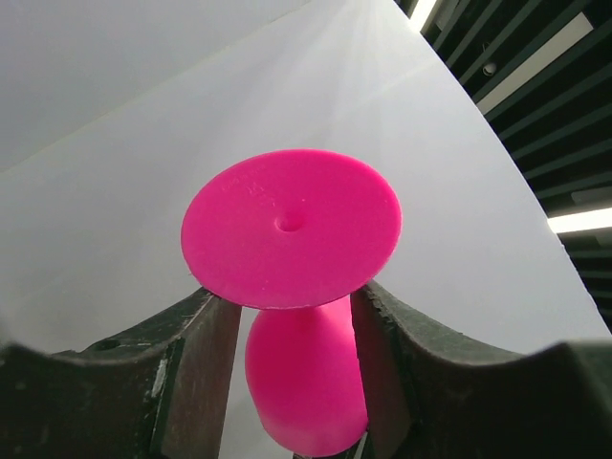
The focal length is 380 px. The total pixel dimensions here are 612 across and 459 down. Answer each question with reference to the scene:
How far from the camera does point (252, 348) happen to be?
17.9 cm

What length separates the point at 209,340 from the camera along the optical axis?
9.8cm

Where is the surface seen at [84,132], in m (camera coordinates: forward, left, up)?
(0.722, 0.417, 0.194)

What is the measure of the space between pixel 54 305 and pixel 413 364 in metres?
0.787

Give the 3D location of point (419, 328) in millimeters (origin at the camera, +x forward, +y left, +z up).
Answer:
(88, -28, -23)

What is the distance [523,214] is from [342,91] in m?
0.399

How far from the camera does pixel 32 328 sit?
0.682 meters

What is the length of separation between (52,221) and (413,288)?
68.7 cm

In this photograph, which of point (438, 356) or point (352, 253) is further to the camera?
point (352, 253)

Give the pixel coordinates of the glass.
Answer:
(292, 228)

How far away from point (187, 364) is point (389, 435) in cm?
4.7

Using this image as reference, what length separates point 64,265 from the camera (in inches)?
27.39

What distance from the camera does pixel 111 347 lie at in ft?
0.245

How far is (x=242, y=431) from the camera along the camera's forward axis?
0.658 metres

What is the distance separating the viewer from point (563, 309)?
2.130 ft

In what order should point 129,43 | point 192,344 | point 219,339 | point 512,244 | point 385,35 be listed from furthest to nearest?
point 385,35, point 512,244, point 129,43, point 219,339, point 192,344

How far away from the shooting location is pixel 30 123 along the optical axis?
63.7 centimetres

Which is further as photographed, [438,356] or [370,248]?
[370,248]
